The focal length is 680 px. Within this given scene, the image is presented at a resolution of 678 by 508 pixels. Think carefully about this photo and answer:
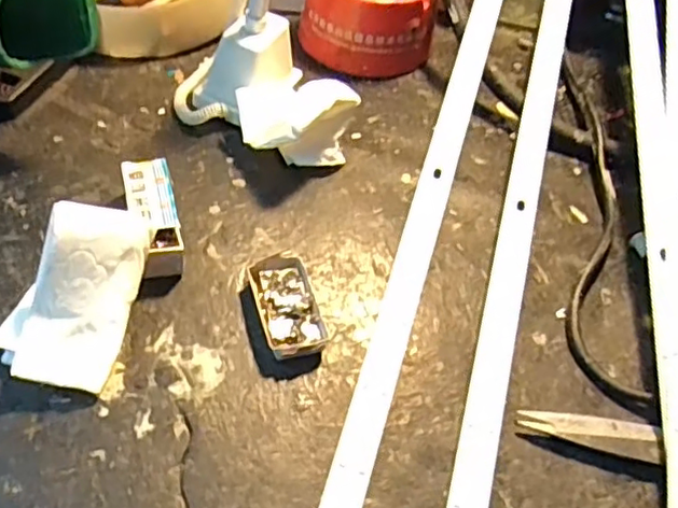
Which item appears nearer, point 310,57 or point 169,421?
point 169,421

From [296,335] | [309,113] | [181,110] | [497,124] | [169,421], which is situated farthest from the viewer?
[497,124]

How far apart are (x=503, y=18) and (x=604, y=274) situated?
0.779 feet

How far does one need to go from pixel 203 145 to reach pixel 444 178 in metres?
0.13

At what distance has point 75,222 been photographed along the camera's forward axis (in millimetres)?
261

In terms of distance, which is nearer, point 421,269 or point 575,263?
point 421,269

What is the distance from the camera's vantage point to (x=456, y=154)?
347mm

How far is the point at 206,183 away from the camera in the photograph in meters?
0.35

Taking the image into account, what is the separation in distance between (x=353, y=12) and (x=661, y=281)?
230 millimetres

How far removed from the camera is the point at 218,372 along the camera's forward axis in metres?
0.28

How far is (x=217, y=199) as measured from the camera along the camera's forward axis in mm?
343

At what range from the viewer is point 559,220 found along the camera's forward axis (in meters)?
0.37

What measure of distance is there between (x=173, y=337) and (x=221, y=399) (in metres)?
0.04

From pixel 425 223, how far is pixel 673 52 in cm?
18.3

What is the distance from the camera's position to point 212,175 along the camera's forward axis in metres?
0.35

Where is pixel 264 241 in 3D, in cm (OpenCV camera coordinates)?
(-3.7, -0.6, 33.0)

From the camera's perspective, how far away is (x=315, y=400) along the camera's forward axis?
0.919ft

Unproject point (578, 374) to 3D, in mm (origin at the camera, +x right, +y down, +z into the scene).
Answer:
(104, 54, 309)

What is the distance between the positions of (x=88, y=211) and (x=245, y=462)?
117 millimetres

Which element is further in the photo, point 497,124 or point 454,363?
point 497,124

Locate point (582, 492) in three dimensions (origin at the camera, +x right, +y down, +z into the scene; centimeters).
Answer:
(9.5, 9.4, 27.3)

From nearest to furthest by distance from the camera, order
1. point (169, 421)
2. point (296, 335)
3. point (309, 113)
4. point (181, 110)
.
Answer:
point (169, 421), point (296, 335), point (309, 113), point (181, 110)

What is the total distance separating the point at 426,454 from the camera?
0.894ft
